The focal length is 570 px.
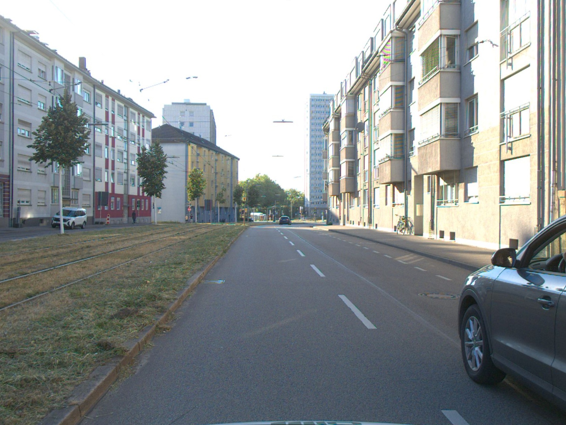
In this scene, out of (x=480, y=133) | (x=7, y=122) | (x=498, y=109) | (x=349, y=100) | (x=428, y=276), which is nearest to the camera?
(x=428, y=276)

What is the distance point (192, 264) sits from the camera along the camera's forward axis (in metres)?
14.7

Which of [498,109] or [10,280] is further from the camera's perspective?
[498,109]

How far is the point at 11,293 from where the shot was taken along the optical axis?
10103 mm

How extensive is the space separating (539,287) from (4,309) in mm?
7647

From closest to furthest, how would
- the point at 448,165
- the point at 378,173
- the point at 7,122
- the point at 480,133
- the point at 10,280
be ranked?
1. the point at 10,280
2. the point at 480,133
3. the point at 448,165
4. the point at 378,173
5. the point at 7,122

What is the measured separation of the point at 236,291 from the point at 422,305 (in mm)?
3603

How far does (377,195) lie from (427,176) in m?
13.2

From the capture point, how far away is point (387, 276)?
1336cm

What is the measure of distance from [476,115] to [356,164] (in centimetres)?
2925

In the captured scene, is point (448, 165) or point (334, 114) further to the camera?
point (334, 114)

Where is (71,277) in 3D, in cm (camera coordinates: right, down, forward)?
(-460, 135, 1245)

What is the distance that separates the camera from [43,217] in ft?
172

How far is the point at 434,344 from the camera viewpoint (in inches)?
261

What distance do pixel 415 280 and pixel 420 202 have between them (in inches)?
774

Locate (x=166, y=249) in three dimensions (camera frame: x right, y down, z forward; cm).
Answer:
(-443, 133, 2177)

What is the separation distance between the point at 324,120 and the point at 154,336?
69346mm

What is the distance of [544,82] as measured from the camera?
1693 cm

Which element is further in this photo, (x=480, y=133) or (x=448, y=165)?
(x=448, y=165)

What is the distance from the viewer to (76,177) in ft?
195

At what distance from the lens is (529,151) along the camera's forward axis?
17955 mm

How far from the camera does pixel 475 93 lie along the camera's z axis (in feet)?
73.8

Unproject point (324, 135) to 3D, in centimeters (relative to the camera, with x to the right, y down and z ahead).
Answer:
(574, -1003, 7829)
